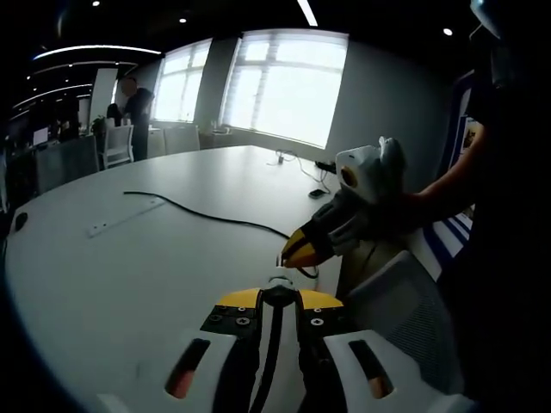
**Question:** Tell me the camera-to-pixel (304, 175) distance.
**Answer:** About 1.24m.

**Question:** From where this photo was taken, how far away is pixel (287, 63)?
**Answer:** About 2.01m.

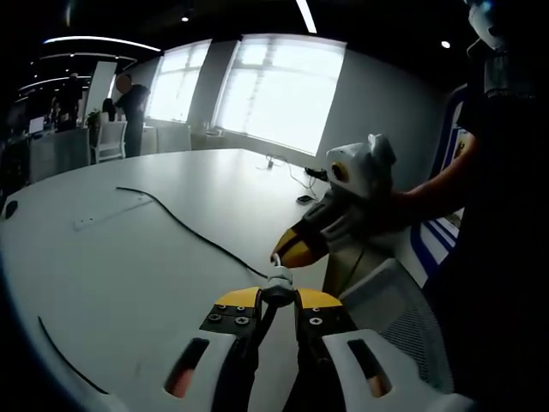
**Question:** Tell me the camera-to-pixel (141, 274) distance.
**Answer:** About 0.26m.

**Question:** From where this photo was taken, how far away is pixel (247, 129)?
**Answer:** About 2.55m.

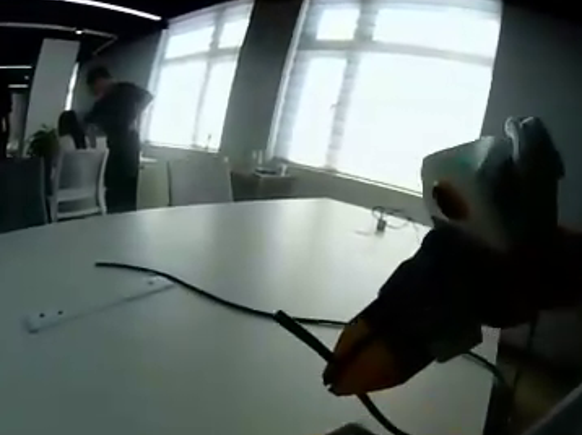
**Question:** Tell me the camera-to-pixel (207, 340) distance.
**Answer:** About 0.47m.

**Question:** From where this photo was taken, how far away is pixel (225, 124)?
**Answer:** About 3.54m.

